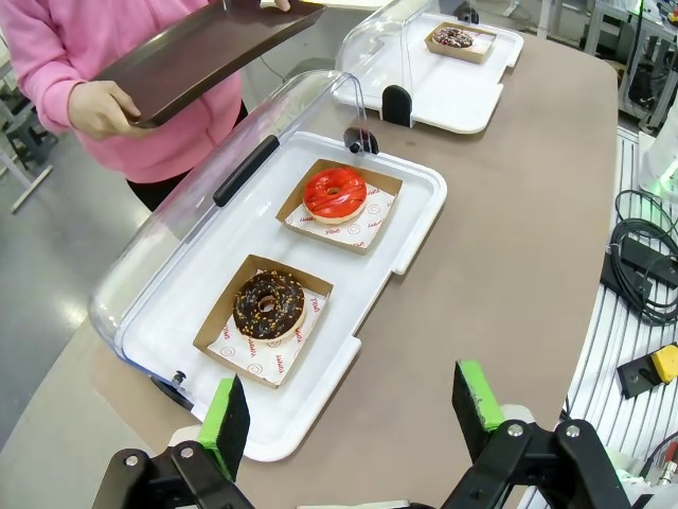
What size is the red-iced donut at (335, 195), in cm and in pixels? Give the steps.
Physical span ~ 8.7 cm
Edges: (304, 195), (366, 195)
Span in the image = 366 - 304 = 62 px
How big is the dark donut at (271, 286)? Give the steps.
Physical span ~ 8.7 cm
Edges: (234, 305), (303, 305)
Span in the image = 303 - 234 = 69 px
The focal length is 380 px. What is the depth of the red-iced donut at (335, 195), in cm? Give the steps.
Depth = focal length * physical span / span in the image = 380 * 8.7 / 62 = 53.3 cm
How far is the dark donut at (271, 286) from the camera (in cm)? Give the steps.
Depth = focal length * physical span / span in the image = 380 * 8.7 / 69 = 47.9 cm
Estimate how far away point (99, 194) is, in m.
2.089
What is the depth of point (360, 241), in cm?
51.7
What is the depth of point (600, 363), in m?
0.522
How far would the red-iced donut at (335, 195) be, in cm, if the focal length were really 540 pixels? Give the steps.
Depth = focal length * physical span / span in the image = 540 * 8.7 / 62 = 75.8 cm
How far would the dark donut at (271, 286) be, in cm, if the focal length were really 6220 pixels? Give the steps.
Depth = focal length * physical span / span in the image = 6220 * 8.7 / 69 = 784.3 cm
